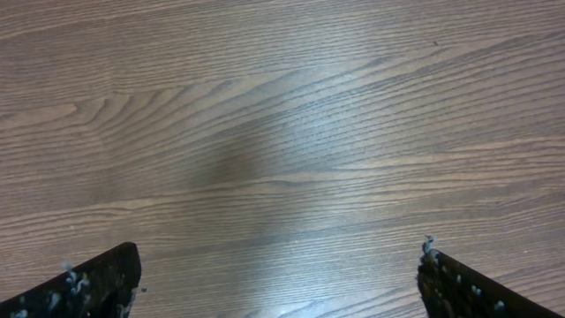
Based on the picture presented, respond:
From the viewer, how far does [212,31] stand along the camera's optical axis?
331 mm

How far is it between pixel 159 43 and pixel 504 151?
0.43 meters

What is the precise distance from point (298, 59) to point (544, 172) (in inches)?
12.97

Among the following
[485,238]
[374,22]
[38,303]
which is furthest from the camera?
[485,238]

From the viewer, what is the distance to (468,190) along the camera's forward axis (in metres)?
0.35

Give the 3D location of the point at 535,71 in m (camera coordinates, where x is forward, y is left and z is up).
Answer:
(0.337, -0.299, 0.105)

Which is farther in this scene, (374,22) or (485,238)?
(485,238)

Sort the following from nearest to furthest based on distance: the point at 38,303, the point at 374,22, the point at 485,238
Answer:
1. the point at 38,303
2. the point at 374,22
3. the point at 485,238

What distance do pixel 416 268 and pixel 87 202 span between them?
0.41m

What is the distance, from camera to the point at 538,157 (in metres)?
0.35

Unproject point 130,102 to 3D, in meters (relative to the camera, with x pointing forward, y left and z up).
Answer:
(0.337, 0.182, 0.068)

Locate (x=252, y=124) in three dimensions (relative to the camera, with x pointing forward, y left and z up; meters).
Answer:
(0.340, 0.038, 0.042)

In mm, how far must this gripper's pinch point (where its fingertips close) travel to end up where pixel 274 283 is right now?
289

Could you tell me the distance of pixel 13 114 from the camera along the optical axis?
1.105 feet

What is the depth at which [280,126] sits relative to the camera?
1.119 feet

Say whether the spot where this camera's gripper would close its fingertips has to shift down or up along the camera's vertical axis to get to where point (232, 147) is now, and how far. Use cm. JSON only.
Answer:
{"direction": "up", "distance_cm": 4.8}

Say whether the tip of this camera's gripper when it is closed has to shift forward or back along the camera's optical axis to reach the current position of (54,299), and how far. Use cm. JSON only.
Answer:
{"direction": "back", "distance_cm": 3.5}

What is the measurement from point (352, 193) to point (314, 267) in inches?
4.05

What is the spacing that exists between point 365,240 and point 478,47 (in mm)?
266

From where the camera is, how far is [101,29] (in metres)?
0.33

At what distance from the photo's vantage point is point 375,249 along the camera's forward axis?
355mm

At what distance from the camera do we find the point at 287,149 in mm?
343

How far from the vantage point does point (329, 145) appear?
0.34 m

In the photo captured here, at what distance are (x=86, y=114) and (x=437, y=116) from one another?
41.8cm

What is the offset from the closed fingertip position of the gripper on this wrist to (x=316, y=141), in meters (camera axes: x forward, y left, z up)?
(0.247, -0.040, 0.055)

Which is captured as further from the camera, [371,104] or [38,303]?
[371,104]
